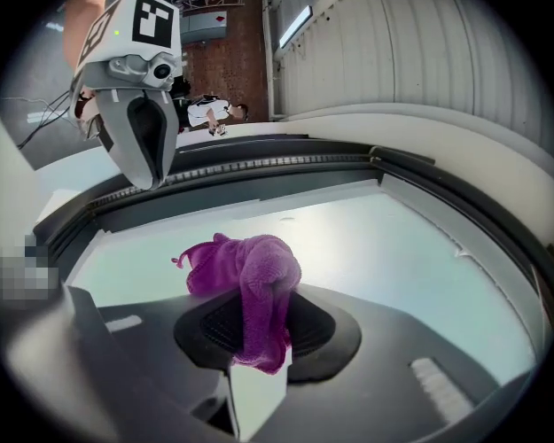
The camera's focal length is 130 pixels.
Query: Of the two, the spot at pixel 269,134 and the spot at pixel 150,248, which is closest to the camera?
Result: The spot at pixel 150,248
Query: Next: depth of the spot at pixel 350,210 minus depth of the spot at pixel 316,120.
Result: Roughly -1264 millimetres
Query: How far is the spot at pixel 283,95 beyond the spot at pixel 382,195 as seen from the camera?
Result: Roughly 2085 millimetres
